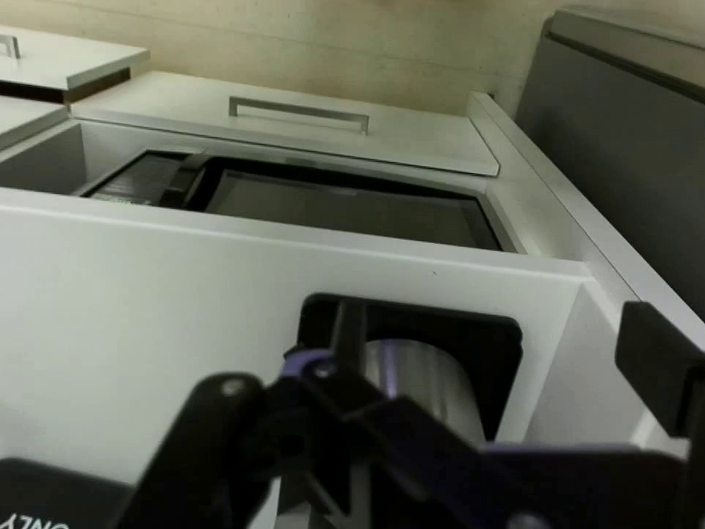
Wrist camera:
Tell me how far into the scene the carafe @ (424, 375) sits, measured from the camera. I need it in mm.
Approximately 499 mm
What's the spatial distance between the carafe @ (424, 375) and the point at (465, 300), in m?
Approximately 0.082 m
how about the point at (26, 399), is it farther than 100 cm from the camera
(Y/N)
N
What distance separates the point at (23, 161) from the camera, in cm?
Approximately 74.9 cm
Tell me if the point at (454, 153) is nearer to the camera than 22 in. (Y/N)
N
